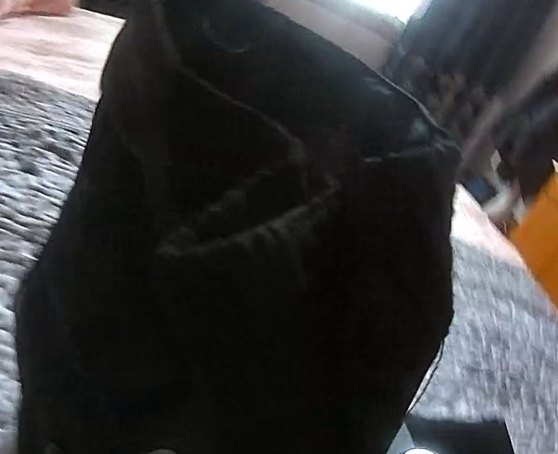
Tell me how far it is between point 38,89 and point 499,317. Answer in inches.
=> My estimate is 32.9 inches.
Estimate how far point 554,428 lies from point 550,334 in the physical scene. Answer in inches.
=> My estimate is 10.9 inches.
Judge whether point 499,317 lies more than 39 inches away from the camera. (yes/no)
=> no
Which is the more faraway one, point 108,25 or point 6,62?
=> Point 108,25 is deeper.
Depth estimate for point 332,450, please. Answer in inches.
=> The camera is 3.3 inches from point 332,450.
